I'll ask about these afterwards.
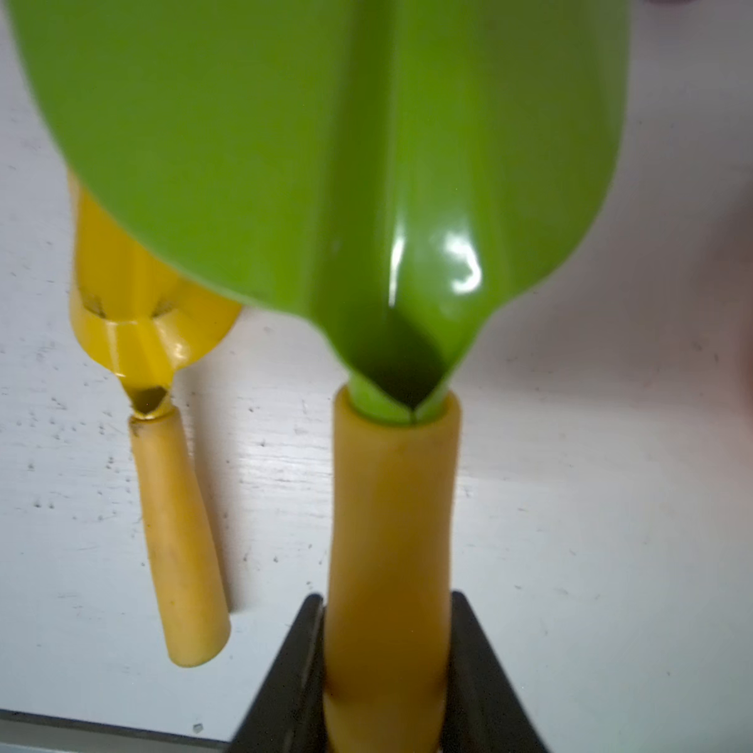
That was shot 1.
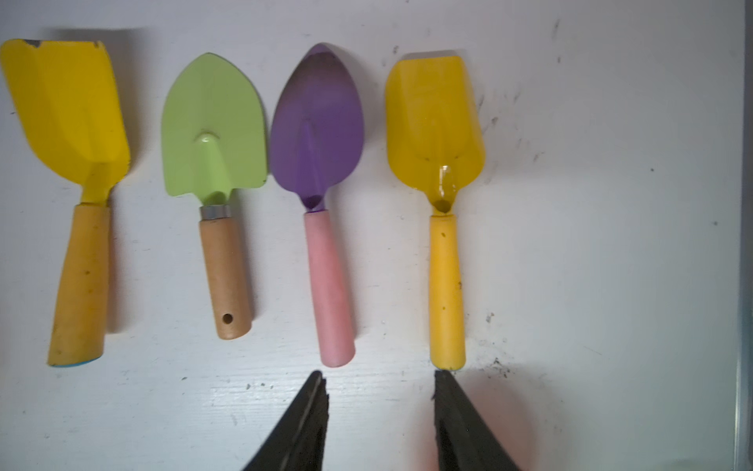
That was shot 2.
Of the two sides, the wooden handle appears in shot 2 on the left.
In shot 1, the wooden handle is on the left.
